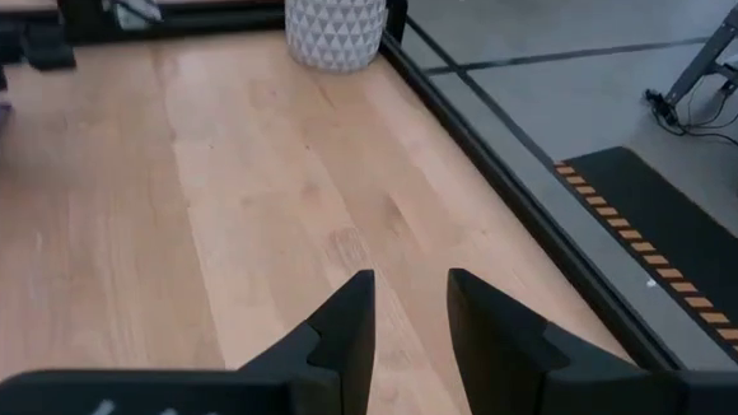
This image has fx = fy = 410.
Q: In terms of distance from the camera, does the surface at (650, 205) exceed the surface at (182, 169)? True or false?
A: True
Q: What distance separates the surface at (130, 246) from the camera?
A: 33.8 cm
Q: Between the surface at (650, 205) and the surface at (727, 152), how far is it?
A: 75.8 cm
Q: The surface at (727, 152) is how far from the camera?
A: 205.0 cm
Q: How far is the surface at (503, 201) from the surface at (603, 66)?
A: 255.6 cm
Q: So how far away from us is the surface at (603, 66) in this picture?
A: 247.9 cm
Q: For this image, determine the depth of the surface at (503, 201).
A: 42.9 cm
